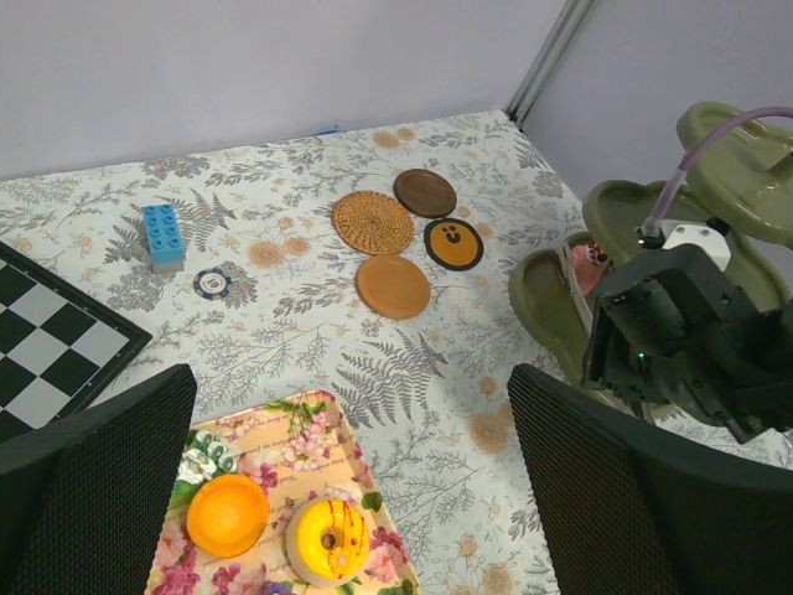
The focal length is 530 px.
Input: Is the width of the orange tart over 10 cm?
A) Yes
B) No
Output: B)
Input: Direction in the image for moving the pink pastry to the yellow doughnut? Pick up or down.
A) down
B) up
Output: A)
Input: To put the yellow doughnut where the pink pastry is, should it go right or left in the photo?
A) left
B) right
Output: B)
Input: quick one: in the image, would the orange tart go down or up to get to the pink pastry?
A) down
B) up
Output: B)
Input: I need the orange tart at the pink pastry. Do I move it left or right in the picture?
A) left
B) right
Output: B)
Input: Moving the pink pastry so it sits at the orange tart: farther from the camera, or closer to the camera?
A) farther
B) closer
Output: B)
Input: depth check: moving the pink pastry to the yellow doughnut, does it go closer to the camera or farther from it?
A) closer
B) farther
Output: A)
